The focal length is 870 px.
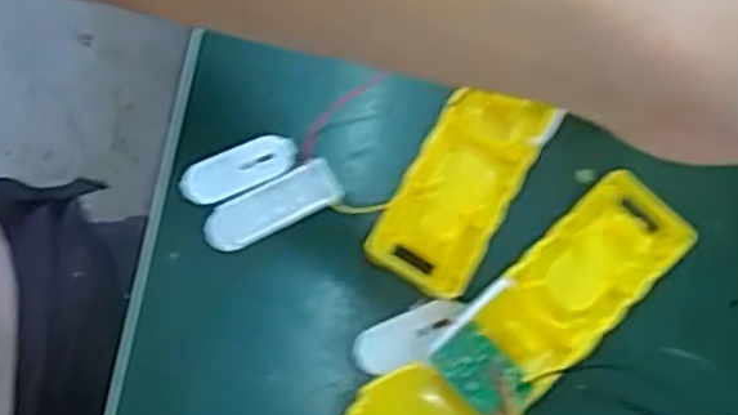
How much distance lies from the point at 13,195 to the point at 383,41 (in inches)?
12.61

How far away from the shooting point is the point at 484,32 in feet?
0.798

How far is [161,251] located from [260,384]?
71mm

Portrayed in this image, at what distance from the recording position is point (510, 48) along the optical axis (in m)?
0.241

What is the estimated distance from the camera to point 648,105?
0.224m

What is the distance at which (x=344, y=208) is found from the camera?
376mm

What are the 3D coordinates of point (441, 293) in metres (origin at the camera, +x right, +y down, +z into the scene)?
(0.028, 0.035, 0.369)

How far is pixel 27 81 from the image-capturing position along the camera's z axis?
115.8 centimetres

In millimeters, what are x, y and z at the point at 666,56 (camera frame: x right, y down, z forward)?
(68, -35, 213)

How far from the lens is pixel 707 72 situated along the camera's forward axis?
0.679ft

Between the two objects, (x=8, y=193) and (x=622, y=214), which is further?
(x=8, y=193)

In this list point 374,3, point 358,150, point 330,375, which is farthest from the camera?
point 358,150

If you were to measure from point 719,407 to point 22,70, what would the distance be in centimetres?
104.4

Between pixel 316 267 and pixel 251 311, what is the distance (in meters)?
0.033

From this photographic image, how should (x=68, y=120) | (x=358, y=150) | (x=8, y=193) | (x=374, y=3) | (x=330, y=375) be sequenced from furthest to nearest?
(x=68, y=120) > (x=8, y=193) > (x=358, y=150) > (x=330, y=375) > (x=374, y=3)

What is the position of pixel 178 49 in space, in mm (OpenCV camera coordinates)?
(-269, -223, 1196)

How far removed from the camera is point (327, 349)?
365 millimetres

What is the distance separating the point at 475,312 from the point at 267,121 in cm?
12.6

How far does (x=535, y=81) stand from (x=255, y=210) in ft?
0.543

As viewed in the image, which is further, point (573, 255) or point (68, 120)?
point (68, 120)

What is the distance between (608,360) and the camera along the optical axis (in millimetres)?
383

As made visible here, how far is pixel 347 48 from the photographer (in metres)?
0.284

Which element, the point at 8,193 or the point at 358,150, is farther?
the point at 8,193
